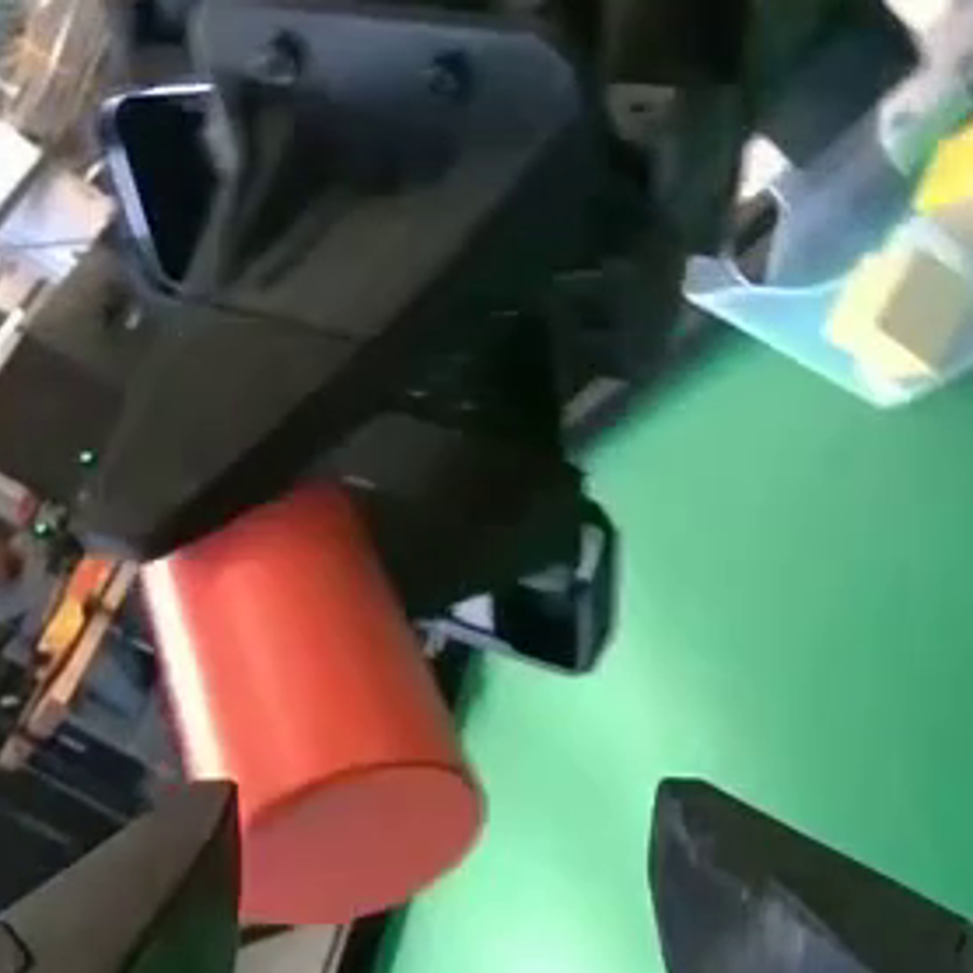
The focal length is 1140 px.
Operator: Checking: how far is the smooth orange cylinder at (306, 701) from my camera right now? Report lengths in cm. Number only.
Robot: 12.4
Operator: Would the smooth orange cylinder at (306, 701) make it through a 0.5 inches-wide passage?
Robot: No.
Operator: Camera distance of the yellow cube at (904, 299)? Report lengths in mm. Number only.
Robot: 349
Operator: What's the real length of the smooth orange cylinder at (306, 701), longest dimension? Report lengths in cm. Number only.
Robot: 4.9
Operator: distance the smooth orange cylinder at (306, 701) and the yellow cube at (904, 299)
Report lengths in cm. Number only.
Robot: 30.7
